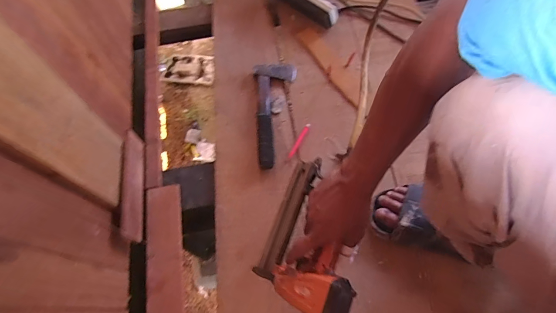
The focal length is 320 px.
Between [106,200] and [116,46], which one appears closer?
[106,200]

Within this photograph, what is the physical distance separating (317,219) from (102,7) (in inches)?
25.95

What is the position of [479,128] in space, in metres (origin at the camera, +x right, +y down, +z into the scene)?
(0.163, -0.022, 0.259)

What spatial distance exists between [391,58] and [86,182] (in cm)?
71.5

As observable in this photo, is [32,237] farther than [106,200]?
No

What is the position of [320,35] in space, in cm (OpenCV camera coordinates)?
(10.9, -31.6, 83.2)

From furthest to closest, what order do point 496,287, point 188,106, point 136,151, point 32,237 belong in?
point 188,106
point 136,151
point 496,287
point 32,237

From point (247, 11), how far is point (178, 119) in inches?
40.11

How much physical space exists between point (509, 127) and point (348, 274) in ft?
1.367

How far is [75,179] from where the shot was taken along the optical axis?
47.9cm

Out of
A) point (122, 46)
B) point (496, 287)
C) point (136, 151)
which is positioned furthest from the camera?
point (122, 46)

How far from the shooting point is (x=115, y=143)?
61.7cm

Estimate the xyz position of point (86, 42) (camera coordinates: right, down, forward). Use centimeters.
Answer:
(-36.2, -21.4, 60.3)

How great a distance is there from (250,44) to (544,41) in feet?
2.388

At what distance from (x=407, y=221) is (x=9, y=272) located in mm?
574

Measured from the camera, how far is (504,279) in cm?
55.1

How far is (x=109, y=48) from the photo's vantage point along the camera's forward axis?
27.22 inches

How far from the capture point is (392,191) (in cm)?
62.5

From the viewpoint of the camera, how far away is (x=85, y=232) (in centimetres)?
50.9

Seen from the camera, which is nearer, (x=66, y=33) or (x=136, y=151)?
(x=66, y=33)

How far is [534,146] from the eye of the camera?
0.233 metres

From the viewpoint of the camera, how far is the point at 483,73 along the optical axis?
263 millimetres

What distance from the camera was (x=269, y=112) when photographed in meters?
0.727
